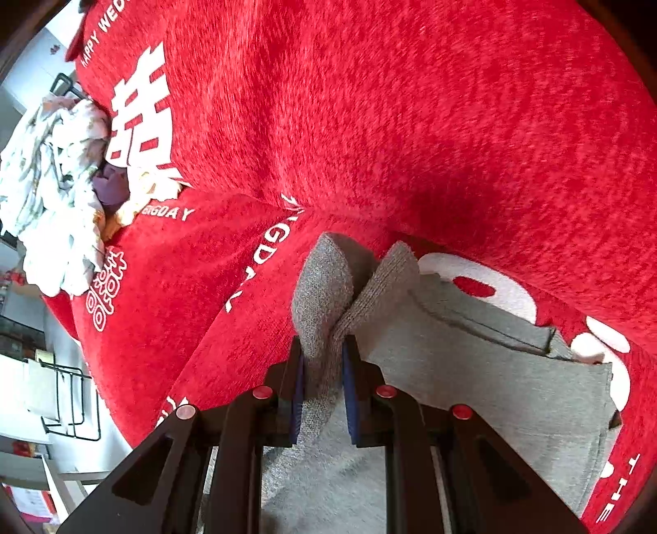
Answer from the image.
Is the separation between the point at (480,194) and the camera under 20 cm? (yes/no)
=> yes
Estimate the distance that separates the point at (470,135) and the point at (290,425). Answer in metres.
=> Around 0.16 m, point to point.
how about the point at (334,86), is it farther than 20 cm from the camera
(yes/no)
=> no
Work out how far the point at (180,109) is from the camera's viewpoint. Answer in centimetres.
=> 23 cm, roughly.
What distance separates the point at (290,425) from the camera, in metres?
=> Maybe 0.07 m.
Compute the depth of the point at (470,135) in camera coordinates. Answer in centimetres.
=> Roughly 10 cm.
